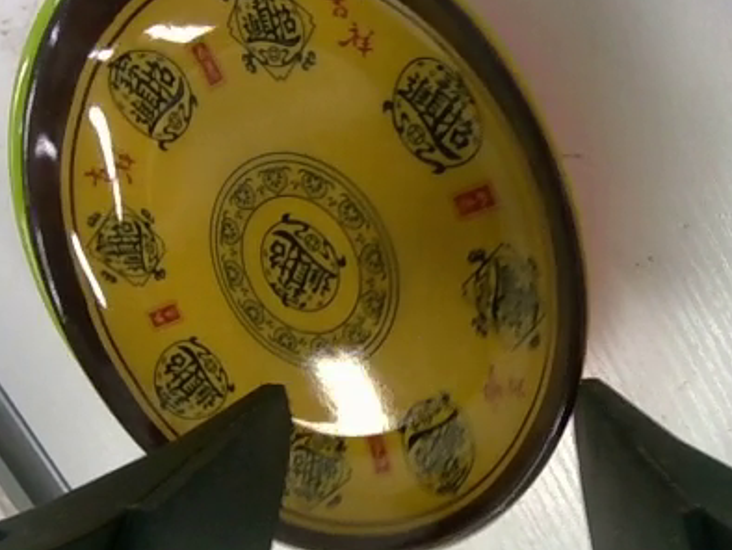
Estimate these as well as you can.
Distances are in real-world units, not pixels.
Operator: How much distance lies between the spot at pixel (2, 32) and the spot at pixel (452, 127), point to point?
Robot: approximately 140 mm
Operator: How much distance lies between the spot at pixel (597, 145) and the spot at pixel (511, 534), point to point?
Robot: approximately 111 mm
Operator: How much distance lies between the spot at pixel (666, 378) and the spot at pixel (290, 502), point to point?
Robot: approximately 101 mm
